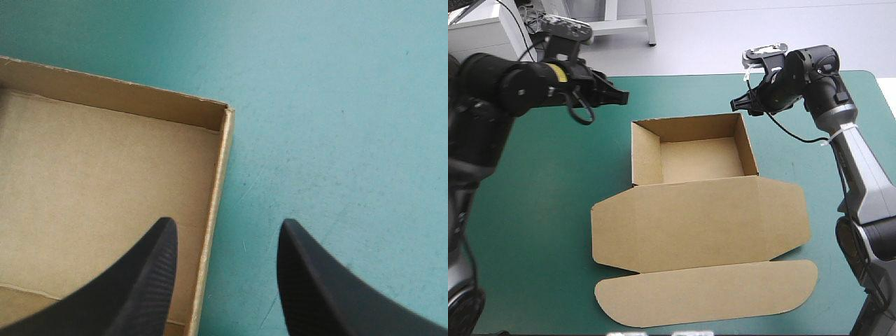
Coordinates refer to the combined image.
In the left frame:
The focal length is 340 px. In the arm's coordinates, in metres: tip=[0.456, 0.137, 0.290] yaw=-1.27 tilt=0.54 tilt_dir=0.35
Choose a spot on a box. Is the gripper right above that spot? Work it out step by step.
Box: pixel (92, 161)
Spot straight below the gripper: (229, 225)
Error right in the image ≈ -0.132 m
Error up in the image ≈ 0.058 m
Image right, in the arm's axes = (cos(yaw), sin(yaw)) = (cos(-1.27), sin(-1.27)) = (0.296, -0.955)
Image up, in the arm's axes = (-sin(yaw), cos(yaw)) = (0.955, 0.296)
Move = error right × image right + error up × image up = -0.132 × (0.296, -0.955) + 0.058 × (0.955, 0.296) = (0.016, 0.143) m
Target = tip + move = (0.456, 0.137) + (0.016, 0.143) = (0.472, 0.280) m
Distance to move = √(0.016² + 0.143²) = 0.144 m
Lined up (within 0.02 m)? 0.144 ≥ 0.02, so no
